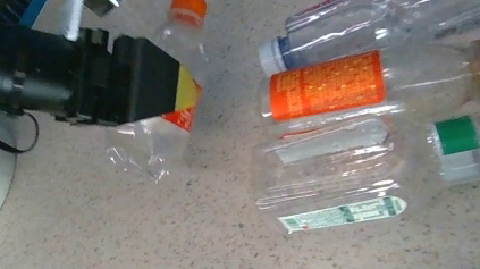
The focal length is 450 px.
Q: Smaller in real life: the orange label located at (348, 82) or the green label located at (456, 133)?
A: the green label
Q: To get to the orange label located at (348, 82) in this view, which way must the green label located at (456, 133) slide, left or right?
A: left
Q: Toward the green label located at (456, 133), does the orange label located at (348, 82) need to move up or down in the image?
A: down
